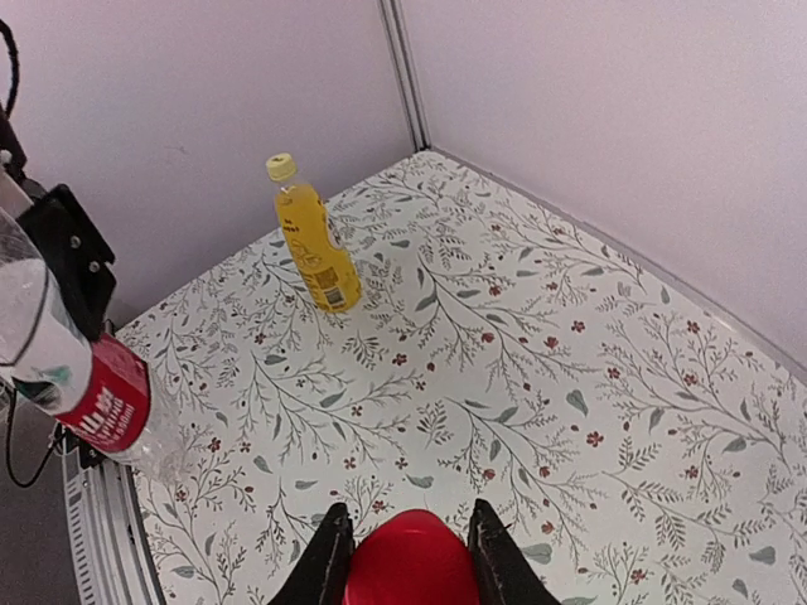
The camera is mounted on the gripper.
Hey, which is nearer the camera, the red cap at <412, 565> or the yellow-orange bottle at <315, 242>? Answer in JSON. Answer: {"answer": "red cap"}
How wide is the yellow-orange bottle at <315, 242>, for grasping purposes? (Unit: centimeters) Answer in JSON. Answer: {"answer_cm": 5.6}
